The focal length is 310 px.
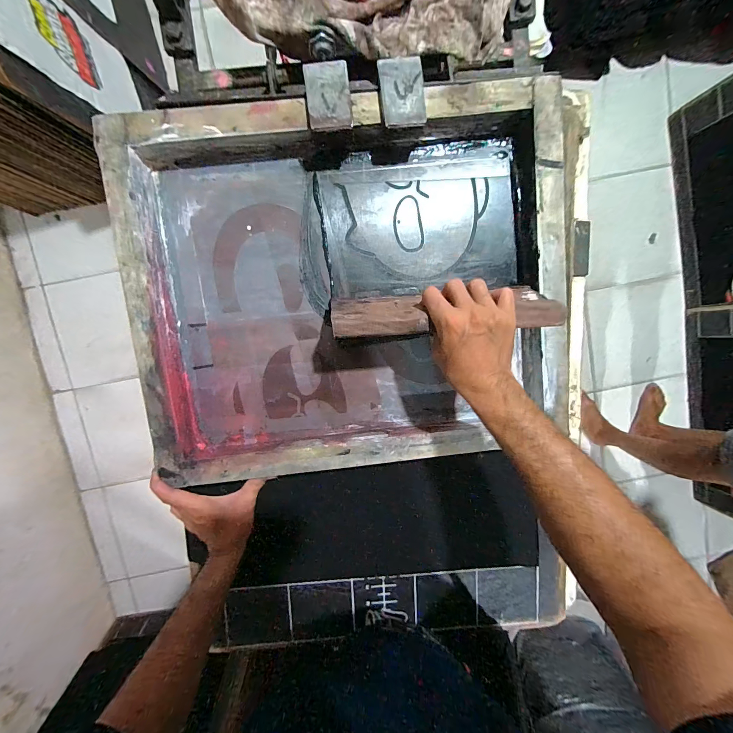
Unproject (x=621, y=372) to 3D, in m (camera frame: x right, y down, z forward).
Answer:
(1.002, 0.023, 1.226)

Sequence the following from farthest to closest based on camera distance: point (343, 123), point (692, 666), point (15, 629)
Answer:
point (15, 629) > point (343, 123) > point (692, 666)

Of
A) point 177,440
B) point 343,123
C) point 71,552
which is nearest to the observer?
point 343,123

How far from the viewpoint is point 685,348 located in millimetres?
1230

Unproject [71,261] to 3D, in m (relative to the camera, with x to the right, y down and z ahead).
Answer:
(-1.119, -0.399, 1.184)

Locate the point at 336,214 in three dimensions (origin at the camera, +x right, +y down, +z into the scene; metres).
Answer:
(-0.042, -0.212, 0.434)

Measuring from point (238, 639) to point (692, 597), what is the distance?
52.5 centimetres

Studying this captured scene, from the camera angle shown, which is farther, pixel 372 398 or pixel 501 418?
pixel 372 398

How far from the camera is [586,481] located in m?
0.28

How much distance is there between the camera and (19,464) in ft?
3.59

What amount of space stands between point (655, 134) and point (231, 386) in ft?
5.39

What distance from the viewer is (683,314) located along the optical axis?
3.971ft

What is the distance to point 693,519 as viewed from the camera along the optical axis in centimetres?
132.7

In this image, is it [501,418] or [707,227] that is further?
[707,227]

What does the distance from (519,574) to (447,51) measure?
2.465 ft

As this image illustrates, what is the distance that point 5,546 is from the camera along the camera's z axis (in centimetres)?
102.6

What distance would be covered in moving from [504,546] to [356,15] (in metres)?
0.78

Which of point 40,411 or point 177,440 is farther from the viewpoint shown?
point 40,411

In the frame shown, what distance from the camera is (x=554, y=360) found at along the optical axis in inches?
16.96

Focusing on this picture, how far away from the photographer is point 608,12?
39.11 inches

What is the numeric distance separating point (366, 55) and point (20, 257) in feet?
5.00

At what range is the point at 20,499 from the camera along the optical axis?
1.08 m

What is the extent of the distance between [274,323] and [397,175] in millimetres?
268
